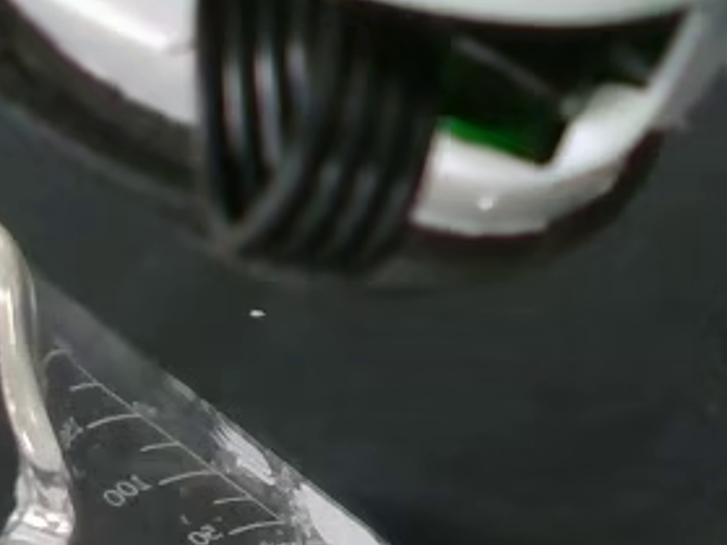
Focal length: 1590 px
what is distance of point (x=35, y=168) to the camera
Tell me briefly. In this image, the depth of point (x=35, y=168) is roughly 40.5 centimeters.
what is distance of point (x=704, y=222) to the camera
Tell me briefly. In this image, the depth of point (x=704, y=222) is roughly 26.7 centimeters.
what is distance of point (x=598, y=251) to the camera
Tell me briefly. In this image, the depth of point (x=598, y=251) is roughly 27.7 centimeters.
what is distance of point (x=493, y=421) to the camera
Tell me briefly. In this image, the depth of point (x=493, y=421) is roughly 26.8 centimeters.
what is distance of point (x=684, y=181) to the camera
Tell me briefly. In this image, the depth of point (x=684, y=181) is roughly 27.5 centimeters.
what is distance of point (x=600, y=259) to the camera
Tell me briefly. In this image, the depth of point (x=600, y=259) is roughly 27.6 centimeters.
